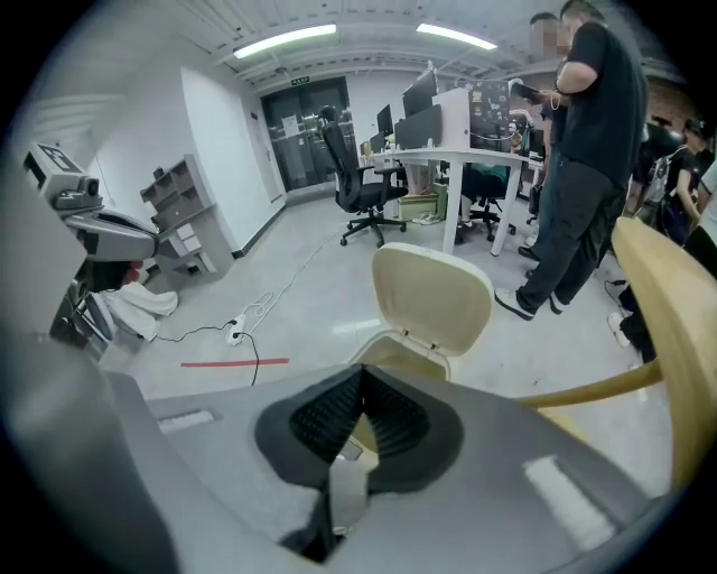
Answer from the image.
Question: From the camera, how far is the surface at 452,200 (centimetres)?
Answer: The surface at 452,200 sits 85.9 centimetres from the camera.

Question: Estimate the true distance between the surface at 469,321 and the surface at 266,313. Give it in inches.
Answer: The 3D distance between the surface at 469,321 and the surface at 266,313 comes to 46.3 inches.

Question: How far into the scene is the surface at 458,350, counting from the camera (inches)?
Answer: The surface at 458,350 sits 10.6 inches from the camera.

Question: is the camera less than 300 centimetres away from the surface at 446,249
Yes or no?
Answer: Yes

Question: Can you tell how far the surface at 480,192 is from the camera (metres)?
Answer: The z-distance from the camera to the surface at 480,192 is 1.184 metres.

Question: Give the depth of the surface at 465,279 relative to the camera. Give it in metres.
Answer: The surface at 465,279 lies at roughly 0.166 metres from the camera.

